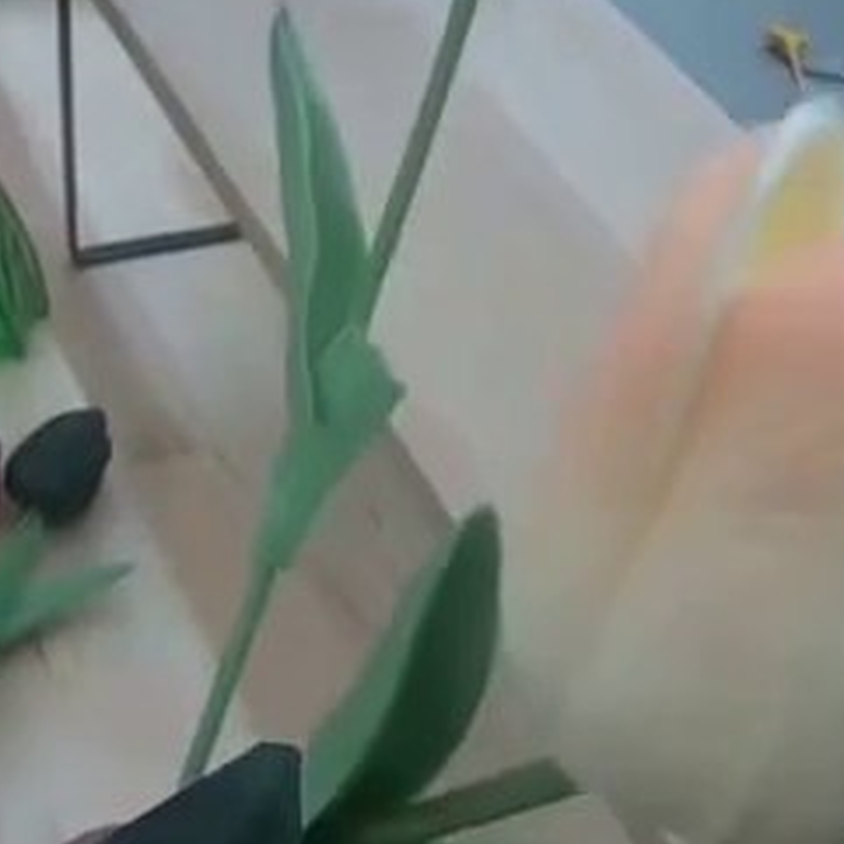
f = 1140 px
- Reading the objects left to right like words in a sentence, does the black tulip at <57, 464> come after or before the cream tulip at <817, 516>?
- Before.
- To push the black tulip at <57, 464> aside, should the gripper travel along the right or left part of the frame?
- Left.
